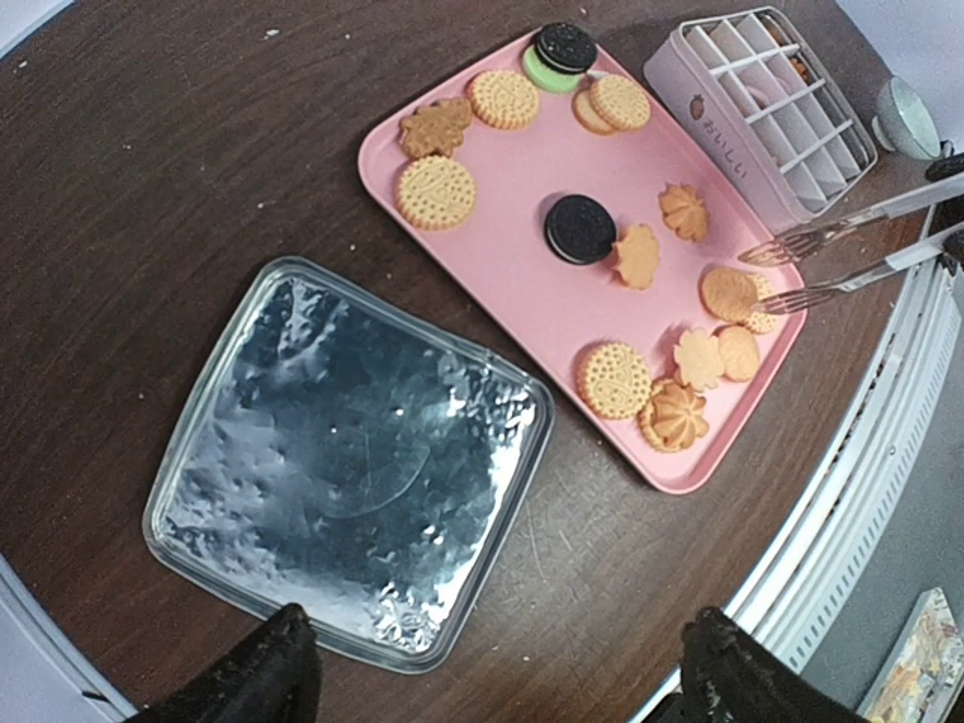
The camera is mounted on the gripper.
What 3D move, in the hand's own frame, puts the fingertips on the tan cookie located at <437, 187> (inches)? Use signs: + is right and down and forward.
Answer: (-1.5, -2.8, 9.4)
State the lateral offset of the pink tray located at <561, 308> with respect to the gripper tips. Answer in inches. Use signs: + is right.
Answer: 1.4
Need the vertical delta between the gripper's pointing axis and the white divided plastic box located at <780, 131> in end-effector coordinates. Answer in inches. Count down as positive.
Answer: -5.1
Can you tell me the distance from the gripper's fingers to the square foil tray located at <356, 448> (inches)?
Answer: 7.5
Estimate the left/right move needed to align the gripper with the white divided plastic box. Answer in inches. Count right as positive.
Answer: 8.7
Moving forward 20 inches along where it's aimed, does the hand stay short of the pink tray located at <561, 308>?
Answer: No
Along the line the hand is pointing, how far ahead of the fingertips does the white divided plastic box lie (inches)?
Answer: 12.3
